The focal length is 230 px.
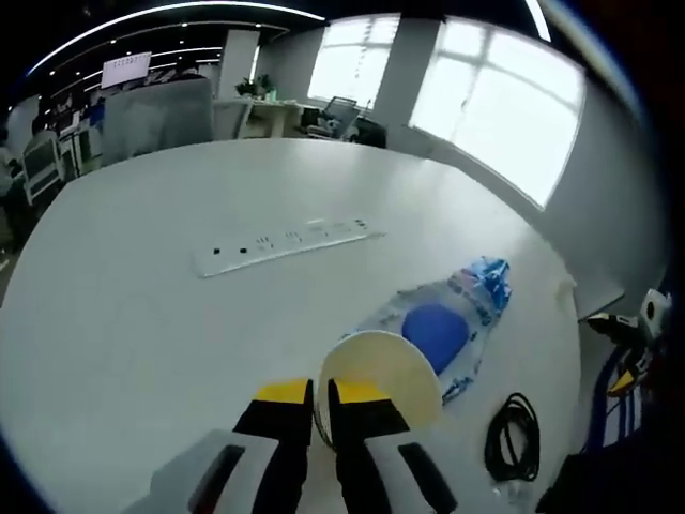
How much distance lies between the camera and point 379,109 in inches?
89.14

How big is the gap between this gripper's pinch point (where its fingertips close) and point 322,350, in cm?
8.5

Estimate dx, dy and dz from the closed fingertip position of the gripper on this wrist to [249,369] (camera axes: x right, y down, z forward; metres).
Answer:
(-0.071, 0.036, 0.054)

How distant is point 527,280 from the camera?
37.1cm

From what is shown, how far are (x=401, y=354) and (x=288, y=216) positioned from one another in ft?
0.91

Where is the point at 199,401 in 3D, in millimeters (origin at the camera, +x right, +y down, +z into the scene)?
(-114, 110, 146)

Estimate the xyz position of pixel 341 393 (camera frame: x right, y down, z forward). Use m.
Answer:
(0.004, 0.054, 0.091)

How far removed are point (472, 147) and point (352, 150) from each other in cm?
177.2

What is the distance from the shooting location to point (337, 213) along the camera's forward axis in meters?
0.37

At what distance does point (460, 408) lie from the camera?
0.18 metres

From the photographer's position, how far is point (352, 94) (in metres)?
2.53

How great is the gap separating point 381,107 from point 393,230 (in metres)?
2.76

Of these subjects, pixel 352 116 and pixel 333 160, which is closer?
pixel 333 160

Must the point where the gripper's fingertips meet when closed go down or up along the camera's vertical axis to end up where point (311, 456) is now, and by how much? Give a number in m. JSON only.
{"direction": "down", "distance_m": 0.096}

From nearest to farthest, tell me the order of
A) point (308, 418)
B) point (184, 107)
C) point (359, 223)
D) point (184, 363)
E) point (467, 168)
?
point (308, 418) < point (184, 363) < point (359, 223) < point (184, 107) < point (467, 168)

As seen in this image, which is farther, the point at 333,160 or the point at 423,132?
the point at 423,132

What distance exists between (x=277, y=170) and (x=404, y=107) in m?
2.46

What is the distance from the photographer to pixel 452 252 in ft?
1.20

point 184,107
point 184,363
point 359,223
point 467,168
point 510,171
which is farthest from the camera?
point 467,168

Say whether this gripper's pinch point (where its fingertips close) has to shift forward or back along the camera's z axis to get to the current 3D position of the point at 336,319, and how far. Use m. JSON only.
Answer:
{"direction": "forward", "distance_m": 0.108}

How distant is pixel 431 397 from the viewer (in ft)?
0.38

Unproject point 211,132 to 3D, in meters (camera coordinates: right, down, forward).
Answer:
(-0.476, -0.547, 0.673)

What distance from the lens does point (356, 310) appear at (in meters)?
0.24

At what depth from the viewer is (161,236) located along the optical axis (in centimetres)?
26.6

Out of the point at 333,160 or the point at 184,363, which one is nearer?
the point at 184,363

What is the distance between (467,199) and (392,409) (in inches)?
28.46

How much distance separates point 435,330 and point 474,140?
2259 millimetres
